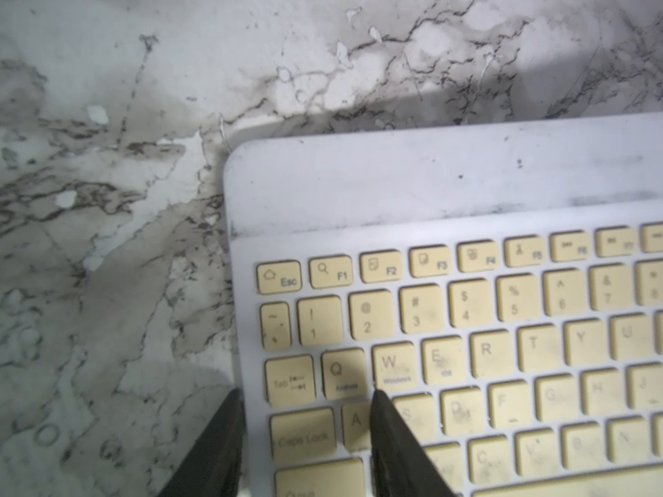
Question: What translation of the gripper, in its own frame, lands the fingertips on the yellow keypad near (476, 254)? Write numbers in words.
Answer: Six centimetres right, then four centimetres up, then three centimetres forward.

